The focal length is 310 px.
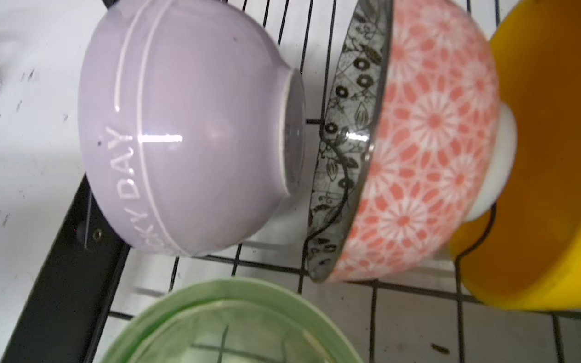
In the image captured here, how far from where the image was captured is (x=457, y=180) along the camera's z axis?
0.095 metres

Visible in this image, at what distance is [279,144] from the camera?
4.60 inches

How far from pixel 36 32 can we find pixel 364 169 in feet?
1.336

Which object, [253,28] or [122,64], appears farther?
[253,28]

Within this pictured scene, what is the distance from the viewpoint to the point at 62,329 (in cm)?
12.9

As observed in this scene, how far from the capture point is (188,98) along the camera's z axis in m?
0.099

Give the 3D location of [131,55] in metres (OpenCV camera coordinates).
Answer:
(-0.053, -0.039, 0.098)

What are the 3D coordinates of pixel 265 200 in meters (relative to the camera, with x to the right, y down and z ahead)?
(-0.011, 0.007, 0.123)

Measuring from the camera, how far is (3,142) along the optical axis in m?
0.248

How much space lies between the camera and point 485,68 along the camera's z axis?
99 millimetres

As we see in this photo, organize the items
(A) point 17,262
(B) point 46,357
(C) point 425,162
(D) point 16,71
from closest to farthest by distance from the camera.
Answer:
1. (C) point 425,162
2. (B) point 46,357
3. (A) point 17,262
4. (D) point 16,71

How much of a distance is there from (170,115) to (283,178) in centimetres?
4.9

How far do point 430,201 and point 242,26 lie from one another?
8.6 centimetres

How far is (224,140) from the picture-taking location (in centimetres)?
10.4

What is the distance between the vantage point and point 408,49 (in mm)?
88

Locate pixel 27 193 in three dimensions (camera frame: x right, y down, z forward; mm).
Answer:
(-214, 9, 221)

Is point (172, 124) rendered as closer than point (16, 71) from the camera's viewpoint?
Yes

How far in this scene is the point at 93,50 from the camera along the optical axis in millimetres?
100

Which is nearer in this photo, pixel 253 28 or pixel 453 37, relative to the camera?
pixel 453 37

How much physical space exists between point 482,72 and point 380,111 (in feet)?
0.113

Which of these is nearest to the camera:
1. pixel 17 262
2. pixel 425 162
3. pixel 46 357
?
pixel 425 162

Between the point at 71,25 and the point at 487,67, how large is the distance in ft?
1.259

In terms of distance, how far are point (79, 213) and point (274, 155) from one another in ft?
0.319
